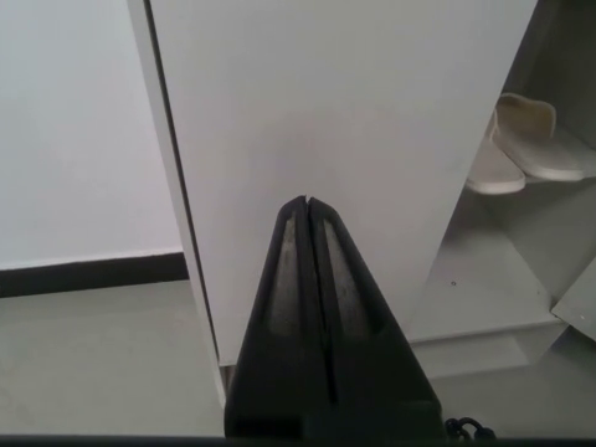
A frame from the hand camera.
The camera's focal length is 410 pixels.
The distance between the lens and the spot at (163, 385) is 679 mm.
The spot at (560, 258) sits 636 mm from the camera.
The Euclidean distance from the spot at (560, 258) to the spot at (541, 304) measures 78 mm.
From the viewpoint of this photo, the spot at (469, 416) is 687 mm away.
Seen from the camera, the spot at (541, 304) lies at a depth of 656 mm.
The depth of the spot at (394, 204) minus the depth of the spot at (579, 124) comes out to -199 mm.
